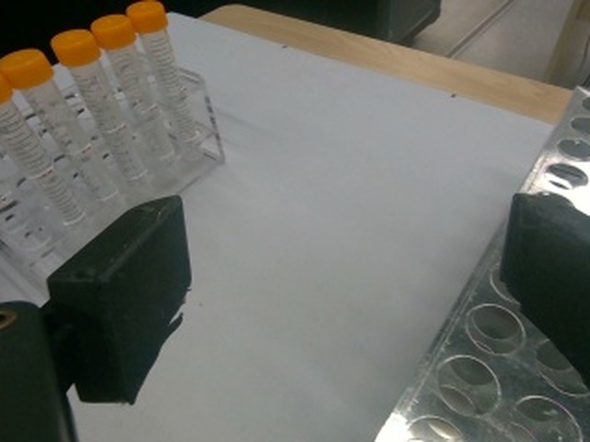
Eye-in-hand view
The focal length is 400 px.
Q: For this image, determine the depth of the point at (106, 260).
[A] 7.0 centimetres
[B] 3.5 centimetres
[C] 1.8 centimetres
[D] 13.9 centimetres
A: A
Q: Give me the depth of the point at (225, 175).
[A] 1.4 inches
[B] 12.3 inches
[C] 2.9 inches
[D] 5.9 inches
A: B
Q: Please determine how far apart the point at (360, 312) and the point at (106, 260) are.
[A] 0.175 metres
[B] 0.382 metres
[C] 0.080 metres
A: A
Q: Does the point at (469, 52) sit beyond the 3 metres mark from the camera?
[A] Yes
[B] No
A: B
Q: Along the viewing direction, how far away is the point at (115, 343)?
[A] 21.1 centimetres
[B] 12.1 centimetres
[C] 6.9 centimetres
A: C
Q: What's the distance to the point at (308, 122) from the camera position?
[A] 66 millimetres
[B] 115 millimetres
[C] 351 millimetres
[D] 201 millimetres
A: C
